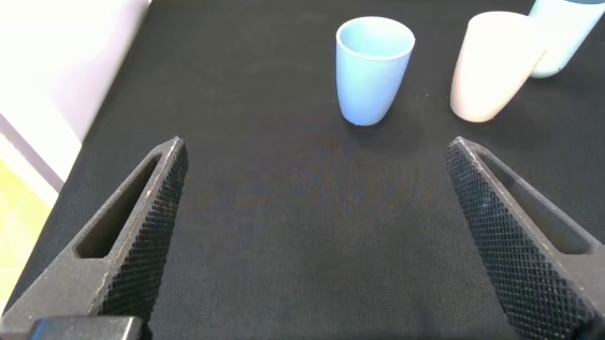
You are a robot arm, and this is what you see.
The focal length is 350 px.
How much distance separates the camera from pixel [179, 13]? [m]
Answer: approximately 0.617 m
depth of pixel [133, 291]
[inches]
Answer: approximately 3.3 in
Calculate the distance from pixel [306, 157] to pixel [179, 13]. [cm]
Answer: approximately 42.1 cm
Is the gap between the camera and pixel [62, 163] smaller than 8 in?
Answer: no
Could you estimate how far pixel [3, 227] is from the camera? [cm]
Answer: approximately 125.4 cm
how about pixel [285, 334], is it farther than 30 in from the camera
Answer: no
